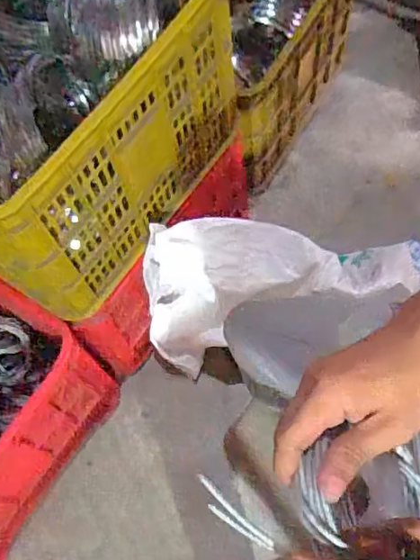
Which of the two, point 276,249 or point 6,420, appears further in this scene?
point 6,420

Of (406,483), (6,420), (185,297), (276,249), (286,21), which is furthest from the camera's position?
(286,21)

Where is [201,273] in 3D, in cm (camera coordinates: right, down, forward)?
(-1.4, -0.4, 93.9)

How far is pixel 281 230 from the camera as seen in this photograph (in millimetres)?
969

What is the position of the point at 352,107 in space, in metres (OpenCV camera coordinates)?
(0.380, -0.437, 1.494)

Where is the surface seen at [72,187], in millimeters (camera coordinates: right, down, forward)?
(-184, -117, 768)

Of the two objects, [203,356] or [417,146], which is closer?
[203,356]

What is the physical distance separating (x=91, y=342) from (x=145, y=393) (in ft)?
0.621

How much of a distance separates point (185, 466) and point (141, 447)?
105 millimetres

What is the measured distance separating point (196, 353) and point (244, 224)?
0.301m

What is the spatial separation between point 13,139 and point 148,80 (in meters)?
0.208

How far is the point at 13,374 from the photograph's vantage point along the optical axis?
114.5cm

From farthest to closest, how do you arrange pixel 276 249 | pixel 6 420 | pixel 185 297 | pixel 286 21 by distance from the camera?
pixel 286 21, pixel 6 420, pixel 185 297, pixel 276 249

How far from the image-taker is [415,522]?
0.997ft

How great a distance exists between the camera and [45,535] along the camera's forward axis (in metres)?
1.036

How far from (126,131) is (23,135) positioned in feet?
0.471

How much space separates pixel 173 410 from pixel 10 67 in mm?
701

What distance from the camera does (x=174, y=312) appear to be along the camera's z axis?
1.095 meters

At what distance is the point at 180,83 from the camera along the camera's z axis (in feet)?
2.824

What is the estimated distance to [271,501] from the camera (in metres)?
1.042

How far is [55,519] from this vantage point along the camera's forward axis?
104.4cm

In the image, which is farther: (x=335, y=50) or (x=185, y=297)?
(x=335, y=50)

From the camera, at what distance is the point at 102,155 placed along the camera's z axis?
0.785 m
